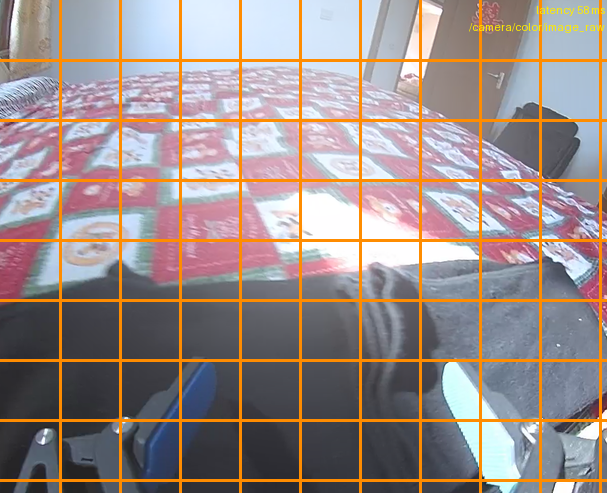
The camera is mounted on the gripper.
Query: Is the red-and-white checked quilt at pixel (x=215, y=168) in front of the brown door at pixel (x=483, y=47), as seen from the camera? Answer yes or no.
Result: yes
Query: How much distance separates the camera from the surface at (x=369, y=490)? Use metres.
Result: That's 0.099m.
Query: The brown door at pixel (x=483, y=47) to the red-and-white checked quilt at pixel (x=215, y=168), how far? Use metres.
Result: Around 2.791m.
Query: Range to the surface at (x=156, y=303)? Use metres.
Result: Somewhere near 0.138m.
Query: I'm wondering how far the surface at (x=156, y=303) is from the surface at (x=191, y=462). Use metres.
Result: They're about 0.076m apart.
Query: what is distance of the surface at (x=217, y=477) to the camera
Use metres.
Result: Somewhere near 0.093m.
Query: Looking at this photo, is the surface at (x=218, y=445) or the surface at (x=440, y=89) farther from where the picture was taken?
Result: It's the surface at (x=440, y=89).
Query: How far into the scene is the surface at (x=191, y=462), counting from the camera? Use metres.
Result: 0.095m, roughly.
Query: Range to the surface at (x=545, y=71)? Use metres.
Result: Estimated at 1.529m.
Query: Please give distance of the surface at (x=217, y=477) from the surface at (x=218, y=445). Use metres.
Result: I'd say 0.014m.
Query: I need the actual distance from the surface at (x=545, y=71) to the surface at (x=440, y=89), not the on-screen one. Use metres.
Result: My estimate is 1.098m.
